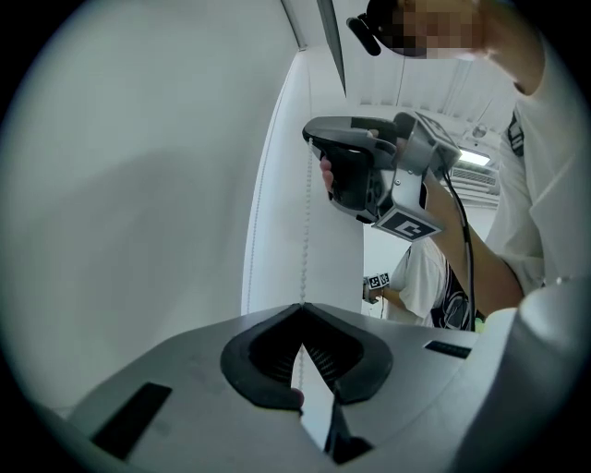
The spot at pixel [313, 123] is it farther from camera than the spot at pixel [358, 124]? Yep.
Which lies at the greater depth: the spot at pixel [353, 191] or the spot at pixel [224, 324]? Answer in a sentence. The spot at pixel [353, 191] is the farther one.
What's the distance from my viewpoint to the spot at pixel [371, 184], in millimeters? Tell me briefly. Looks like 140 millimetres.
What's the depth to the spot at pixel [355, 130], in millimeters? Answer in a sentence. That's 121 millimetres.
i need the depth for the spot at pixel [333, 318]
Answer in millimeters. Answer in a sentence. The camera is 75 millimetres from the spot at pixel [333, 318].
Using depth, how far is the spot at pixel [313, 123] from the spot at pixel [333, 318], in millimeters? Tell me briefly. Estimated: 200 millimetres.
